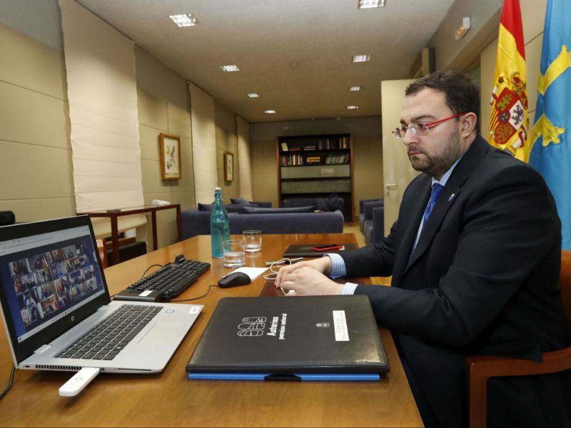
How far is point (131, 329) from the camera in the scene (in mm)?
771

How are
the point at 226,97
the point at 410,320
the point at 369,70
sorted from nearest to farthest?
the point at 410,320, the point at 369,70, the point at 226,97

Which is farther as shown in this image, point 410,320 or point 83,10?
point 83,10

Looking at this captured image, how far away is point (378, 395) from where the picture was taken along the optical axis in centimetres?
56

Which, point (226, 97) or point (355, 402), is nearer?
point (355, 402)

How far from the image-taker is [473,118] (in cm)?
111

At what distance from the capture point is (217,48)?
482 cm

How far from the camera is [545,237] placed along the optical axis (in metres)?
0.83

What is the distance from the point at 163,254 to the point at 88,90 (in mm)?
2902

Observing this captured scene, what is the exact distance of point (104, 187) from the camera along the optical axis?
158 inches

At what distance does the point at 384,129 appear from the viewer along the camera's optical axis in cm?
481

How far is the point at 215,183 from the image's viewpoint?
736cm

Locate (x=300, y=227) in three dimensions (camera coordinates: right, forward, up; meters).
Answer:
(0.16, 3.84, -0.15)

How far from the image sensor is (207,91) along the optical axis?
700 cm

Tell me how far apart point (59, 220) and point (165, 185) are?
15.9 feet

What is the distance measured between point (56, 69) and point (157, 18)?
4.04 ft

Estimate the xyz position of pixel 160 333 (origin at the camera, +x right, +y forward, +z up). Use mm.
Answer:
(-264, 766, -251)

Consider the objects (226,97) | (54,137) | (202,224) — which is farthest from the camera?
(226,97)

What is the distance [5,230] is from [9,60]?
3.07 meters

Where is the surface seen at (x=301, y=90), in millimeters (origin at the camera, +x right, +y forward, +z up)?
(306, 6982, 2392)

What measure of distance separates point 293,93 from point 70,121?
457 centimetres

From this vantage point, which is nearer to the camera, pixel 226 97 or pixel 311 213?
pixel 311 213

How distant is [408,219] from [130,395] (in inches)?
40.6
